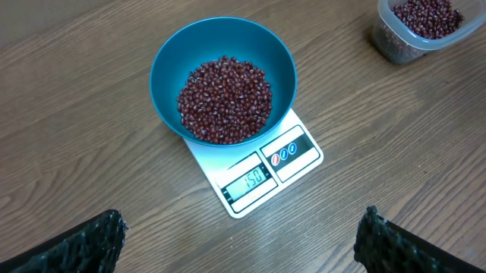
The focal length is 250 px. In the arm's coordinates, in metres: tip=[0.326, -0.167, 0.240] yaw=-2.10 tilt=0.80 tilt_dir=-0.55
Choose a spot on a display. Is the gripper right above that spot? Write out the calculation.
Display: at (249, 180)
Going straight down, the gripper lands at: (240, 225)
Error right in the picture ≈ 0.011 m
Error up in the picture ≈ 0.056 m
Picture right, in the arm's axes = (cos(yaw), sin(yaw)) = (cos(-2.10), sin(-2.10)) = (-0.505, -0.863)
Picture up, in the arm's axes = (-sin(yaw), cos(yaw)) = (0.863, -0.505)
Move = error right × picture right + error up × picture up = 0.011 × (-0.505, -0.863) + 0.056 × (0.863, -0.505) = (0.043, -0.038) m
Goal = tip + move = (0.326, -0.167) + (0.043, -0.038) = (0.369, -0.205) m
Length of the move = √(0.043² + (-0.038)²) = 0.057 m
Lined up (within 0.02 m)? 0.057 ≥ 0.02, so no
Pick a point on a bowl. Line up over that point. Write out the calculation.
Bowl: at (168, 67)
Going straight down, the gripper lands at: (240, 225)
Error right in the picture ≈ -0.092 m
Error up in the picture ≈ 0.185 m
Picture right, in the arm's axes = (cos(yaw), sin(yaw)) = (cos(-2.10), sin(-2.10)) = (-0.505, -0.863)
Picture up, in the arm's axes = (-sin(yaw), cos(yaw)) = (0.863, -0.505)
Move = error right × picture right + error up × picture up = -0.092 × (-0.505, -0.863) + 0.185 × (0.863, -0.505) = (0.206, -0.014) m
Goal = tip + move = (0.326, -0.167) + (0.206, -0.014) = (0.532, -0.181) m
Length of the move = √(0.206² + (-0.014)²) = 0.206 m
Lined up already (within 0.02 m)? 0.206 ≥ 0.02, so no
